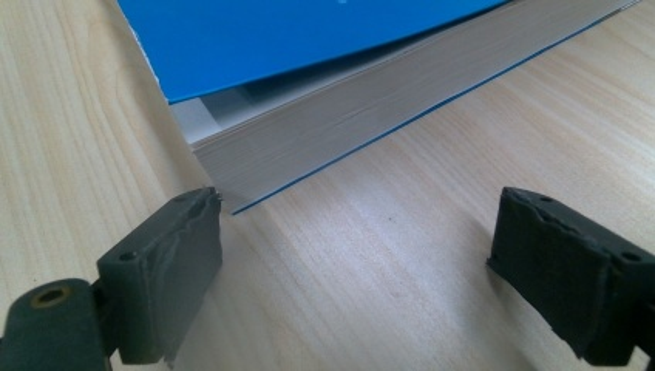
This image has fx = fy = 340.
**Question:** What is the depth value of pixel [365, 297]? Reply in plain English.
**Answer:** Seen from the camera, pixel [365, 297] lies at a depth of 10 cm.

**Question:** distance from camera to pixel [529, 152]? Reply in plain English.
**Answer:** Along the camera's viewing axis, pixel [529, 152] is 12 cm out.

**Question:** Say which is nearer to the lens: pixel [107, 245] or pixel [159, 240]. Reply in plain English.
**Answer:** Depth-wise, of pixel [107, 245] and pixel [159, 240], the nearer is pixel [159, 240].

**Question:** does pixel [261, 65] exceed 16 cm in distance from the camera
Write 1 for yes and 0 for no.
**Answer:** 0

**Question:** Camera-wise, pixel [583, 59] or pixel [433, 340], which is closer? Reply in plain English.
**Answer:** In the depth comparison of pixel [583, 59] and pixel [433, 340], the closer one is pixel [433, 340].

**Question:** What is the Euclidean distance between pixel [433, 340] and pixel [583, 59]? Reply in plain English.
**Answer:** Between pixel [433, 340] and pixel [583, 59], the distance is 14 cm.

